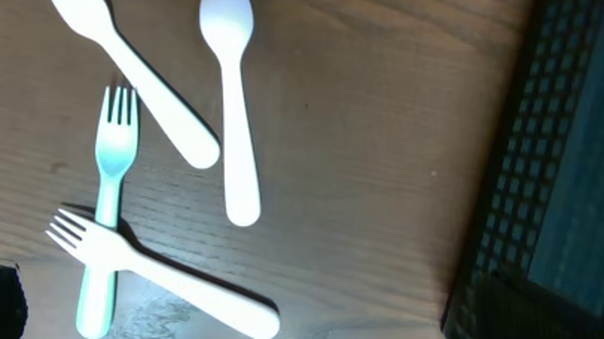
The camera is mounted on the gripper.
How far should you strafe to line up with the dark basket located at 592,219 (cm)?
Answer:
right by 23.3 cm
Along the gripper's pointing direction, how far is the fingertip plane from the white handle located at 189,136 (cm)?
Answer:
20.1 cm
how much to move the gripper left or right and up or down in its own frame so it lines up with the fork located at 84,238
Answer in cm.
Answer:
left by 9.9 cm, then down by 12.6 cm
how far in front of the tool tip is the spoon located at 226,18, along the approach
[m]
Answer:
0.231 m
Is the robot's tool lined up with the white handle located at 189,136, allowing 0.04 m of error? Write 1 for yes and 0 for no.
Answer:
0
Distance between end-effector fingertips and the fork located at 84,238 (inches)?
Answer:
9.2 in
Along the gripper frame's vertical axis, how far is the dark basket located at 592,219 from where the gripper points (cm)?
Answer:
down by 12.5 cm
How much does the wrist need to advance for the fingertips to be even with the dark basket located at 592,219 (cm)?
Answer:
18.7 cm
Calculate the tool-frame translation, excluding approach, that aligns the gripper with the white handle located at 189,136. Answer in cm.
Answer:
left by 3.3 cm, then down by 7.0 cm
